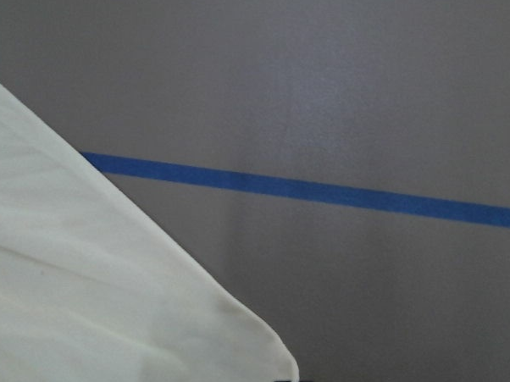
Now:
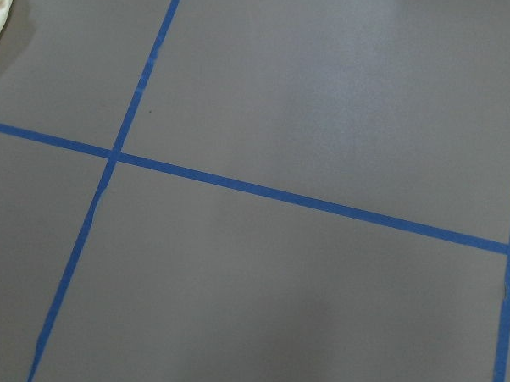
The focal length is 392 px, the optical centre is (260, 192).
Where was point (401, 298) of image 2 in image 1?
[410, 351]
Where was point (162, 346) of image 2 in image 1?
out of view
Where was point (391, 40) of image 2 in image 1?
out of view
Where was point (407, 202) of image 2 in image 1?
[393, 162]
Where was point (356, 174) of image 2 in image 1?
[296, 123]
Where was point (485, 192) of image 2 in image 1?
out of view
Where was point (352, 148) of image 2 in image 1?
[287, 83]
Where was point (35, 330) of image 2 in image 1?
out of view
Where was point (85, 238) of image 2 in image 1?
out of view
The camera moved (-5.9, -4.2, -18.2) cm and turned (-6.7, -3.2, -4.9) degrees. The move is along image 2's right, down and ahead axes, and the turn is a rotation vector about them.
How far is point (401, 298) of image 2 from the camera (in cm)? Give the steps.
Same point in image 1: (410, 351)
Lens distortion: small
Without the rotation = (410, 351) rotated by (6.7, 3.2, 4.9) degrees = (417, 315)
Disparity in y = 315 - 298 = 17 px
Pixels from centre = 315 - 192 = 123 px
Depth = (focal length × move down - pixels from centre × move ahead) / disparity = (392 × (-4.2) - 123 × (-18.2)) / 17 = (-1646.4 - (-2238.6)) / 17 = 592.2 / 17 = 34.8 cm
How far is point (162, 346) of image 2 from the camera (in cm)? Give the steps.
Same point in image 1: out of view, so can't triangulate
Depth by eye ≈ 35.9 cm
